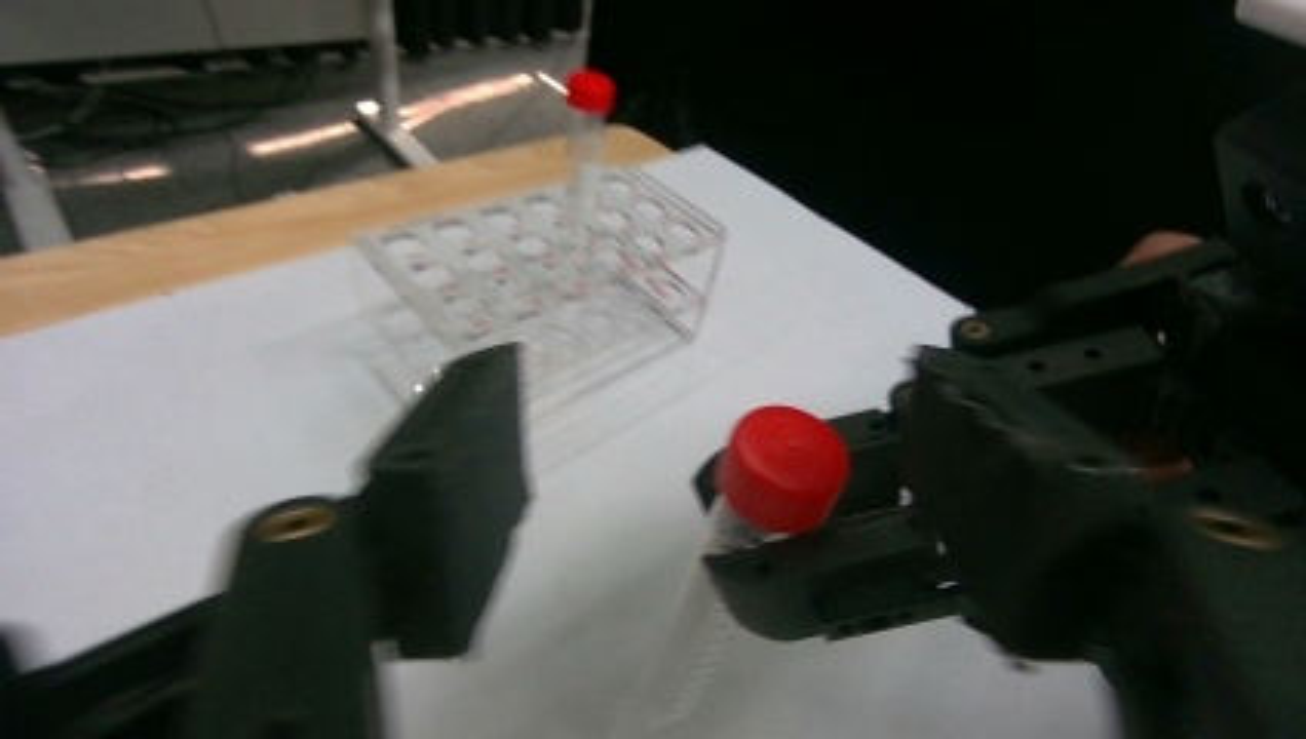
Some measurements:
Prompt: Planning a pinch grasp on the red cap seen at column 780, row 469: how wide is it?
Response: 0.8 inches.

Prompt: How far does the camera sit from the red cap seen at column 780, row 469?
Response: 4.3 inches.

